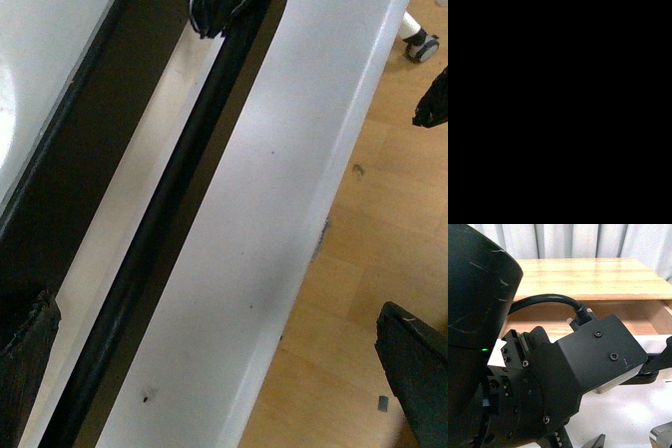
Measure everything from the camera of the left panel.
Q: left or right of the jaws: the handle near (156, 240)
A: Confirmed: left.
